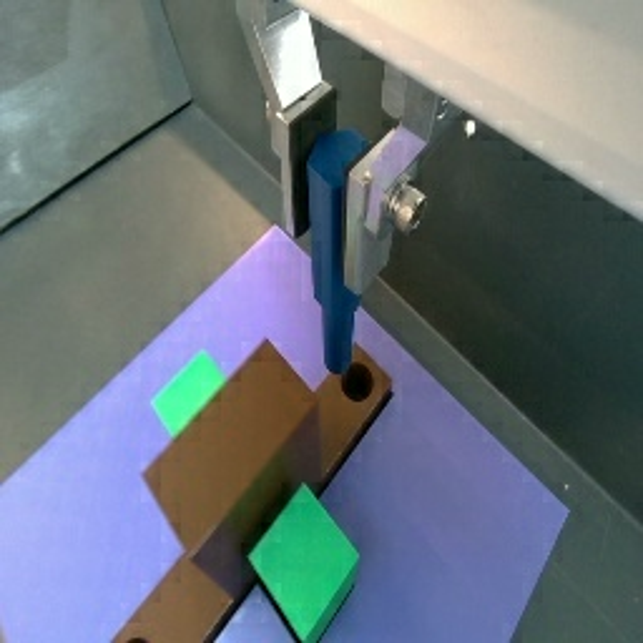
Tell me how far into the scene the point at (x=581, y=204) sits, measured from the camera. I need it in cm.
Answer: Measured from the camera, the point at (x=581, y=204) is 21.9 centimeters away.
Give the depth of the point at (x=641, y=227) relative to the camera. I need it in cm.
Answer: Looking through the camera, the point at (x=641, y=227) is about 20.3 centimeters away.
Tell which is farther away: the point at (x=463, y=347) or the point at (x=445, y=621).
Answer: As for the point at (x=463, y=347) and the point at (x=445, y=621), the farther away is the point at (x=463, y=347).
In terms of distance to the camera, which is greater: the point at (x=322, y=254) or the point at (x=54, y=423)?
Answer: Between the point at (x=322, y=254) and the point at (x=54, y=423), the more distant from the lens is the point at (x=54, y=423).
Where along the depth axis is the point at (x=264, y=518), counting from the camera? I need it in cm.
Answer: Looking through the camera, the point at (x=264, y=518) is about 16.1 centimeters away.
